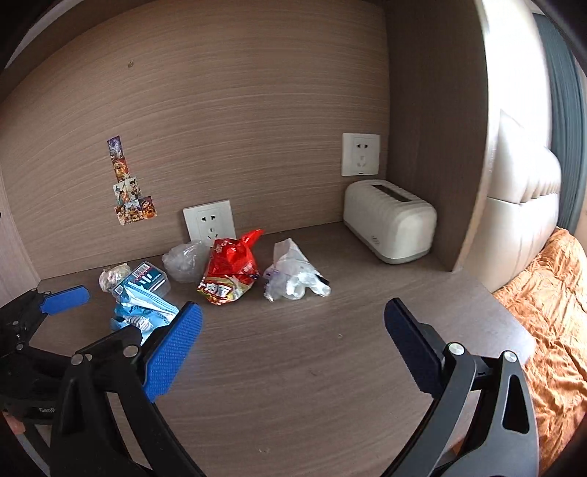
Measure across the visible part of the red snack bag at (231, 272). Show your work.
Real size ≈ 10.4 cm
Edges: (219, 305), (246, 233)
Size in the image = √((246 − 219)² + (305 − 233)²) = 77 px
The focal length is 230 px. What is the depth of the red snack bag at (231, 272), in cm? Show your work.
Depth = focal length × real size / size in the image = 230 × 10.4 / 77 = 31.1 cm
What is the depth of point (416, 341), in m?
0.07
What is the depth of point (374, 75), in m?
0.33
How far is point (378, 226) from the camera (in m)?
0.34
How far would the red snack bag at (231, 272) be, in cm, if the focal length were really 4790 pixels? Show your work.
Depth = focal length × real size / size in the image = 4790 × 10.4 / 77 = 647.0 cm
